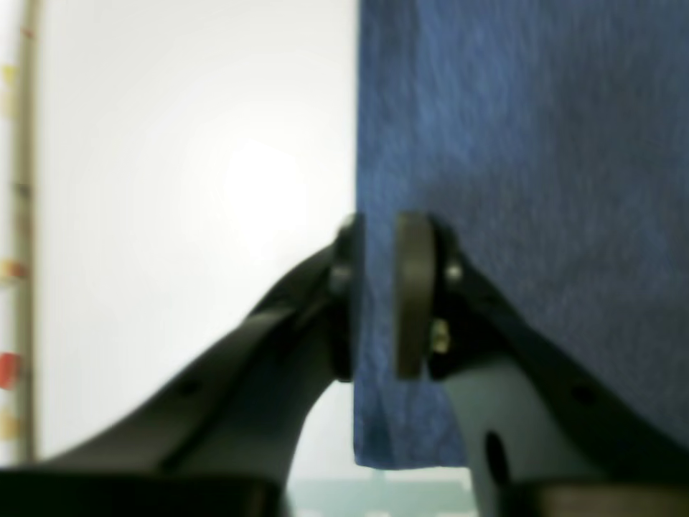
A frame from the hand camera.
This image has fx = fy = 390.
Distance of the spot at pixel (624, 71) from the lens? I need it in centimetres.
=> 14.1 cm
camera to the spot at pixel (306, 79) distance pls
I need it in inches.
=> 6.3 in
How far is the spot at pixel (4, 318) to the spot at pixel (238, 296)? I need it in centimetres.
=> 9.5 cm
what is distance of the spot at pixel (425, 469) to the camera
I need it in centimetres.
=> 15.4 cm
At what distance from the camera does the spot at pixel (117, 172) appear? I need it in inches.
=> 6.9 in
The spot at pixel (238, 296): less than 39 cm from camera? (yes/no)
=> Yes
